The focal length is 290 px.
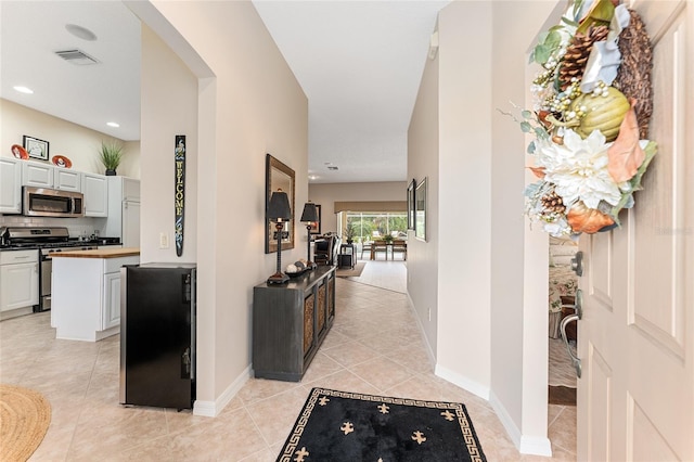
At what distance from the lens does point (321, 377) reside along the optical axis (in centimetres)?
242

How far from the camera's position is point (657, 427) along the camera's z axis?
598mm

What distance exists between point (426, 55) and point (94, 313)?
14.9 feet

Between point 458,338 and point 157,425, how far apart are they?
86.0 inches

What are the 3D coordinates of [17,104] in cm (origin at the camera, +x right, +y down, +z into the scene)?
(-483, -186, 423)

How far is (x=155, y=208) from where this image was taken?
7.28 feet

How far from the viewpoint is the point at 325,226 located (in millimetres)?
11070

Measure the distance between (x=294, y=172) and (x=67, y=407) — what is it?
9.17ft

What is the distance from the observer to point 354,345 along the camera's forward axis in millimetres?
3123

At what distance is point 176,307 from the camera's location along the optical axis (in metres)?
1.98

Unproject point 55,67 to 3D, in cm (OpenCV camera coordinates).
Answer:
(-336, -188, 333)

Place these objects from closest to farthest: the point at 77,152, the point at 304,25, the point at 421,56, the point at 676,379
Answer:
the point at 676,379 → the point at 304,25 → the point at 421,56 → the point at 77,152

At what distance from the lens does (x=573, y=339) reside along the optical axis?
9.69 feet

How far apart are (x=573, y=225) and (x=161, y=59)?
282 centimetres

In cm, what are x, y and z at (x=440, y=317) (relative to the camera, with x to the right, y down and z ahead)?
(77, 71, 238)

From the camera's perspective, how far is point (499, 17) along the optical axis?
6.73 ft

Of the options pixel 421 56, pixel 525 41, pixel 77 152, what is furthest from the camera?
pixel 77 152

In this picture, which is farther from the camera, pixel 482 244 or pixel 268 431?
pixel 482 244

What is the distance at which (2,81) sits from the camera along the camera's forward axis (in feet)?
11.8

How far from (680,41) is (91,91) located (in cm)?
551

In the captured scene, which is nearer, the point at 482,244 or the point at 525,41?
the point at 525,41

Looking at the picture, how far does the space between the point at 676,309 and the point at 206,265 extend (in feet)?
6.85

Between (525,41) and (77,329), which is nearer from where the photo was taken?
(525,41)
